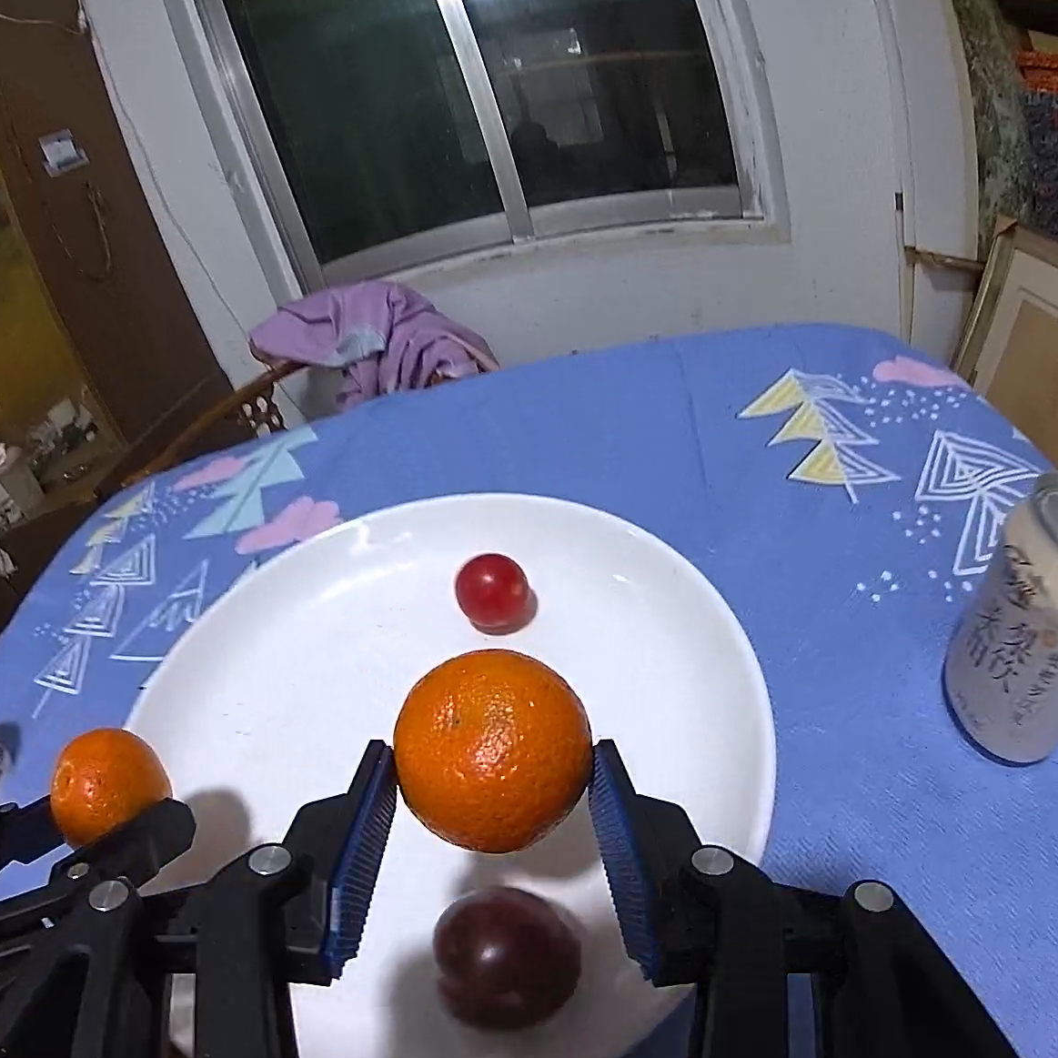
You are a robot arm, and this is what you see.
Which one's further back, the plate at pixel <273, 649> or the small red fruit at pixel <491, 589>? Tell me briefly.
The plate is further away.

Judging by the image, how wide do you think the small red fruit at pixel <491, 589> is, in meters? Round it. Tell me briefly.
Around 0.03 m, I'd say.

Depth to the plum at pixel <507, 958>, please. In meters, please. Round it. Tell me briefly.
About 0.11 m from the camera.

